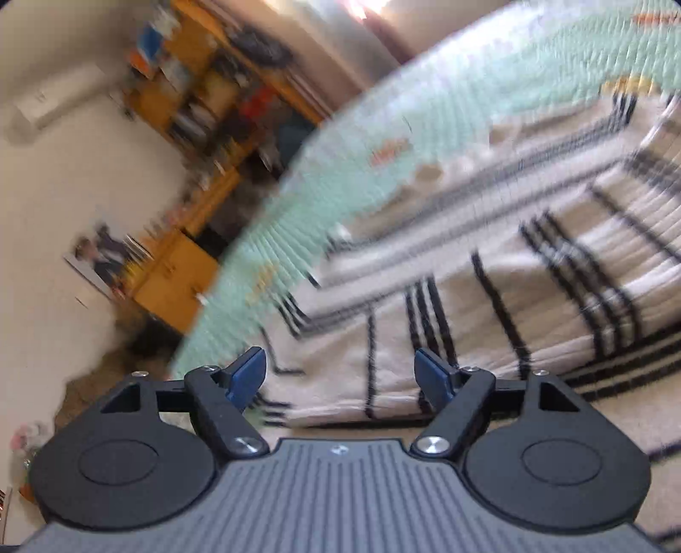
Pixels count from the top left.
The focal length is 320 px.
What distance is the folded sleeve at column 531, row 306 from the camera at?
A: 10cm
B: 14cm
C: 5cm
D: 7cm
B
Determine whether the spot at pixel column 92, row 203 is positioned farther from the camera than the spot at pixel column 207, row 138.
A: Yes
B: No
B
Quick one: depth of the spot at pixel column 231, row 420?
A: 18cm
B: 11cm
C: 6cm
C
Work out which of the spot at pixel column 234, row 311 and the spot at pixel column 513, row 238 is closer to the camera.
A: the spot at pixel column 513, row 238
B: the spot at pixel column 234, row 311
A
The spot at pixel column 479, row 411 is how far from the camera?
A: 14cm
B: 7cm
B
distance from the folded sleeve at column 531, row 306 to the spot at pixel column 207, row 138?
A: 243cm
B: 113cm
A
Depth reading at the spot at pixel column 471, row 263?
A: 40cm
B: 18cm
B
How far is the spot at pixel column 479, row 411 to the spot at pixel column 92, row 203?
A: 310cm
B: 219cm
C: 154cm
B
